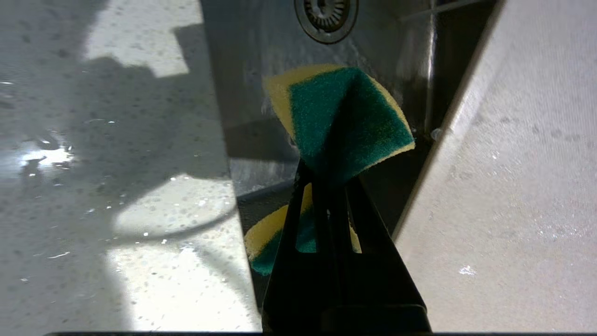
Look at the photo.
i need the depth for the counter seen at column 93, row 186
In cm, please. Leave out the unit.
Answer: 17.0
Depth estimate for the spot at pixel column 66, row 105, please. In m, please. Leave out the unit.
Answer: 0.155
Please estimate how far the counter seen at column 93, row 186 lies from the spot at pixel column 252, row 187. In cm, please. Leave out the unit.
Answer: 29.5
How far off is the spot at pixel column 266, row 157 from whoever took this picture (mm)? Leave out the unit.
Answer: 462
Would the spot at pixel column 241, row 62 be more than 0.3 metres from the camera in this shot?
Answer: yep
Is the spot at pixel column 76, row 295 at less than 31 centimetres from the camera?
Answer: yep
